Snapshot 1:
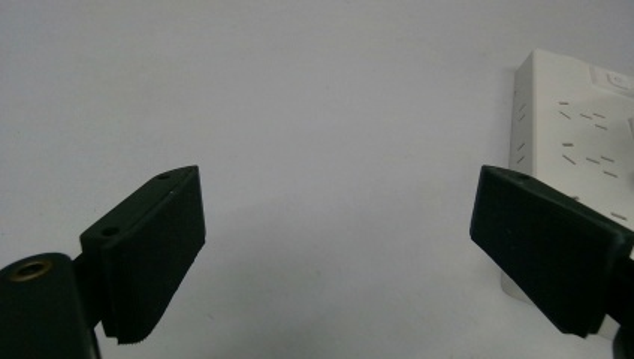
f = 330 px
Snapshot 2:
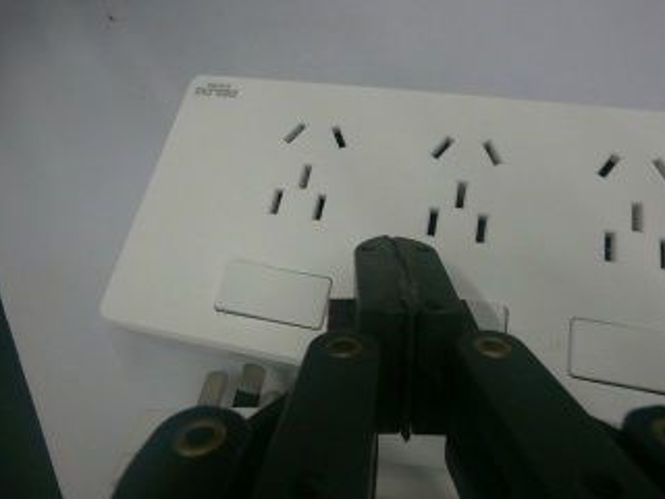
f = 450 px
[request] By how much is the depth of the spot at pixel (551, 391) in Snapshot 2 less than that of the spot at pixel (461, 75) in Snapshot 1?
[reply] 21.3cm.
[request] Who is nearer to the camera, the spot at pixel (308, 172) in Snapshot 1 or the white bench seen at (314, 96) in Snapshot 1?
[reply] The spot at pixel (308, 172) in Snapshot 1.
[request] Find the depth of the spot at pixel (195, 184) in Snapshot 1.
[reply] About 8.9cm.
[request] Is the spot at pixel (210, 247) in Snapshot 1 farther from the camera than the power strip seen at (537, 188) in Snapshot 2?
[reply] Yes.
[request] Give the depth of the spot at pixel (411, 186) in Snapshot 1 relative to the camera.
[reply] About 19.7cm.
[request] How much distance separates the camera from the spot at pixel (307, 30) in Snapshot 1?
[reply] About 28.3cm.
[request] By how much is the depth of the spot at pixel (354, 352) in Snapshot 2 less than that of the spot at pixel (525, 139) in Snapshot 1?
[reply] 13.7cm.
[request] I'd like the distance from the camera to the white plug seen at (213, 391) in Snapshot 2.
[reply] About 12.6cm.
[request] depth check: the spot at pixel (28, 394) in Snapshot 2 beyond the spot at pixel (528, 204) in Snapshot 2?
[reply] Yes.
